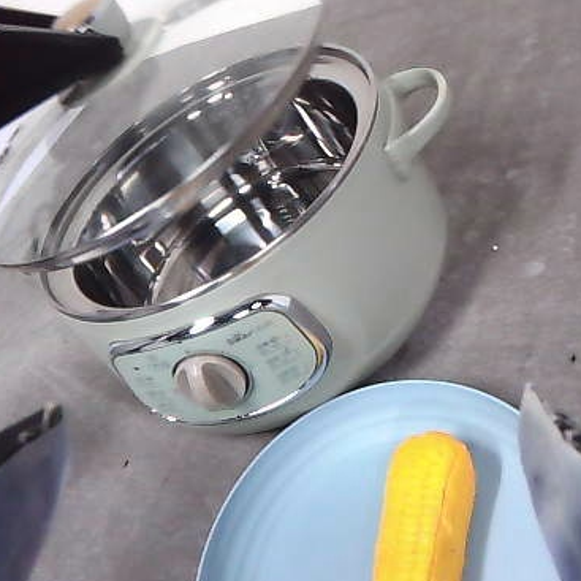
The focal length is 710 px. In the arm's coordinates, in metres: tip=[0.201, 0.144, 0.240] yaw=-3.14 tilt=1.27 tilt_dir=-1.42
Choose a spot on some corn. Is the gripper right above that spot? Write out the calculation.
Corn: at (425, 542)
Spot straight below the gripper: below the picture
Gap right in the picture ≈ -0.025 m
Gap up in the picture ≈ 0.082 m
Picture right, in the arm's axes = (cos(yaw), sin(yaw)) = (cos(-3.14), sin(-3.14)) = (-1.000, -0.002)
Picture up, in the arm's axes = (-sin(yaw), cos(yaw)) = (0.002, -1.000)
Move = gap right × picture right + gap up × picture up = -0.025 × (-1.000, -0.002) + 0.082 × (0.002, -1.000) = (0.025, -0.082) m
Goal = tip + move = (0.201, 0.144) + (0.025, -0.082) = (0.226, 0.062) m
Length of the move = √(0.025² + (-0.082)²) = 0.086 m
Lined up (within 0.02 m)? 0.086 ≥ 0.02, so no
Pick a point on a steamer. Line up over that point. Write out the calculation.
Steamer: at (363, 225)
Spot straight below the gripper: below the picture
Gap right in the picture ≈ -0.015 m
Gap up in the picture ≈ 0.220 m
Picture right, in the arm's axes = (cos(yaw), sin(yaw)) = (cos(-3.14), sin(-3.14)) = (-1.000, -0.002)
Picture up, in the arm's axes = (-sin(yaw), cos(yaw)) = (0.002, -1.000)
Move = gap right × picture right + gap up × picture up = -0.015 × (-1.000, -0.002) + 0.220 × (0.002, -1.000) = (0.015, -0.220) m
Goal = tip + move = (0.201, 0.144) + (0.015, -0.220) = (0.216, -0.076) m
Length of the move = √(0.015² + (-0.220)²) = 0.221 m
Lined up before moving (within 0.02 m)? 0.221 ≥ 0.02, so no
